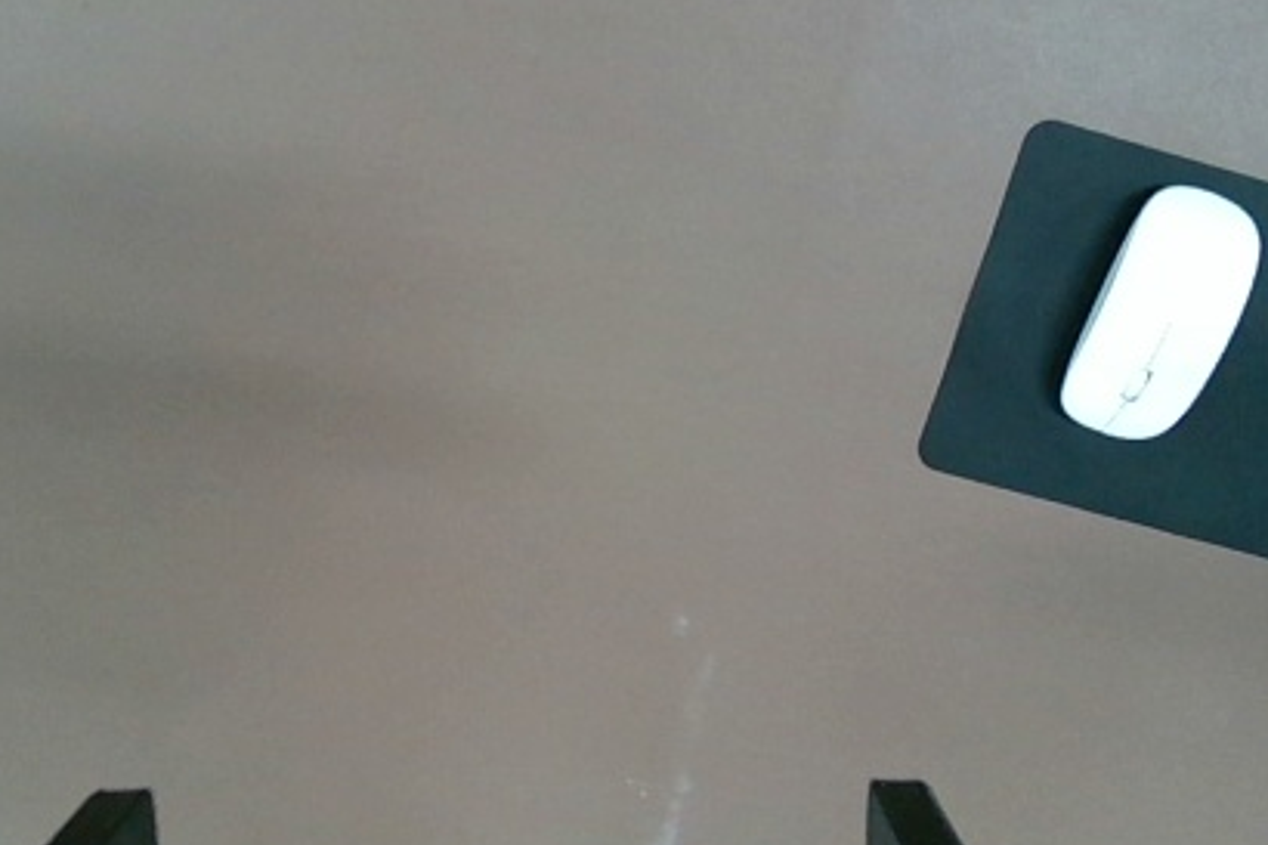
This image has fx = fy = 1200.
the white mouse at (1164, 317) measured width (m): 0.061
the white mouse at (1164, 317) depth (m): 0.504
